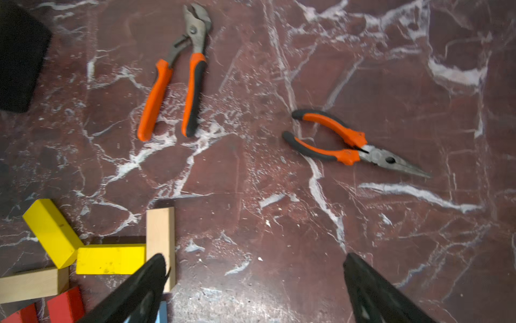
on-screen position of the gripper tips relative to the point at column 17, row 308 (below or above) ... above
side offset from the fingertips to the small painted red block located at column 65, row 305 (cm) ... left 23
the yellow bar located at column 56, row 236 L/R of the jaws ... left
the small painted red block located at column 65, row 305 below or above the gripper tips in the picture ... below
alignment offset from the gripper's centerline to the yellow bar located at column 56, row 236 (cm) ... left 26; down 10
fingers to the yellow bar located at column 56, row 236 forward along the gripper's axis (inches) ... 4
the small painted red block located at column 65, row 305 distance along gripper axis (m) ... 0.06
